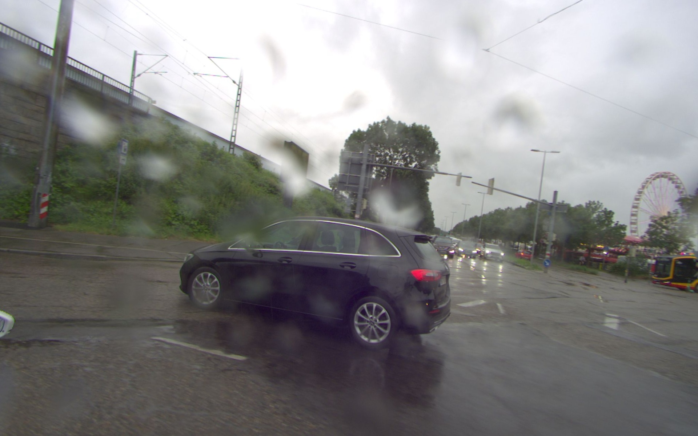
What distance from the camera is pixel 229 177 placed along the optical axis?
20472mm

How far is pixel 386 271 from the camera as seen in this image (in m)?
4.26

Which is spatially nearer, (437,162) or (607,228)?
(437,162)

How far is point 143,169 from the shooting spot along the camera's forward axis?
16.8 metres

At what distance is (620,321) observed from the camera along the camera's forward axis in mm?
8556

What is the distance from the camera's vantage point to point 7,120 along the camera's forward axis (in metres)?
14.9

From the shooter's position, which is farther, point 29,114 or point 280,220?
point 280,220

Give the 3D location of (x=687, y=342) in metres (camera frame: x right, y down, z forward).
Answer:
(6.65, 2.17, 7.09)

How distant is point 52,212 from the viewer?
1383cm

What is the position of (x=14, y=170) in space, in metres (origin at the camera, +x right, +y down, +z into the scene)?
(-14.18, -2.32, 15.14)

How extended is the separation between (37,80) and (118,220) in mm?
7323

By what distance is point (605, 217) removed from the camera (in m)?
51.2

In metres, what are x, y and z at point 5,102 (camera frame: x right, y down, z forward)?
(-14.12, -4.93, 14.67)

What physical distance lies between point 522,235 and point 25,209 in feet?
217

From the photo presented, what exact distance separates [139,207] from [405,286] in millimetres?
15440

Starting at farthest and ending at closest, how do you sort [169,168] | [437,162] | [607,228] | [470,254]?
1. [607,228]
2. [437,162]
3. [470,254]
4. [169,168]

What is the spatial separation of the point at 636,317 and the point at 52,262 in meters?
14.3

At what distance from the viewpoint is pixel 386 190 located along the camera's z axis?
147 feet

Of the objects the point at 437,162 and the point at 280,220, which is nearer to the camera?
the point at 280,220

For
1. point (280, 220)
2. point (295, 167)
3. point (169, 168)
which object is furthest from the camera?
point (295, 167)

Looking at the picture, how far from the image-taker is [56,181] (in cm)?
1534

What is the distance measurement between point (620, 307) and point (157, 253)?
1456cm

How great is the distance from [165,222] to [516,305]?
1411 centimetres
